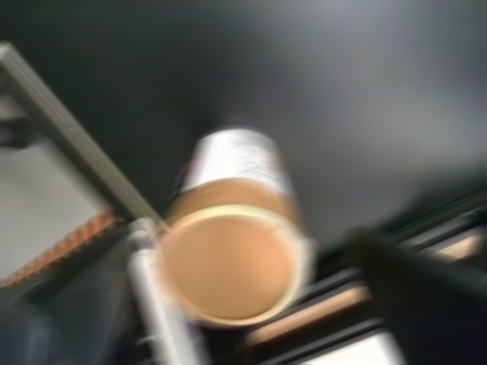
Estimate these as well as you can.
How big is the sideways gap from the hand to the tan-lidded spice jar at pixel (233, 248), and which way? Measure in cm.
0.3 centimeters left
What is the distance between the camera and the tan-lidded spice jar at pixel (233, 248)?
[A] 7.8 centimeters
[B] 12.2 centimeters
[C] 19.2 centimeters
B
